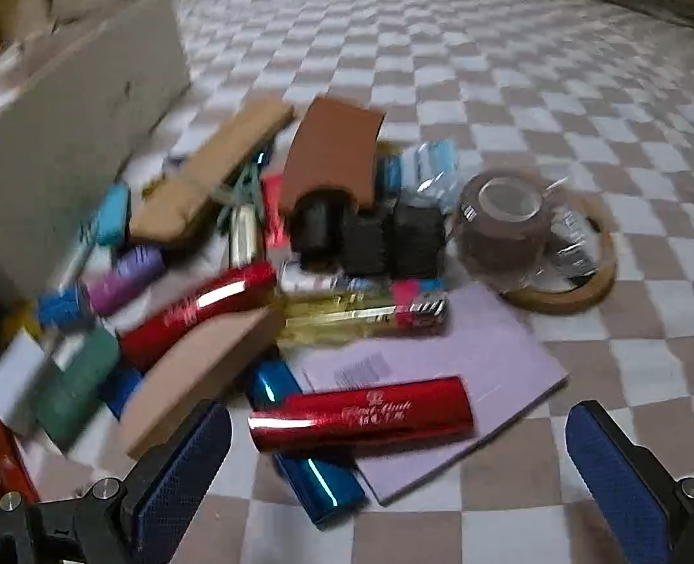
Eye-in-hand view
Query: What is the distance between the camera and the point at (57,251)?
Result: approx. 21.8 cm
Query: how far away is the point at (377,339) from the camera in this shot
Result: approx. 16.9 cm
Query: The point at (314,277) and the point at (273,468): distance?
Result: approx. 9.0 cm
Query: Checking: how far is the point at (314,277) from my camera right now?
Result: approx. 19.1 cm
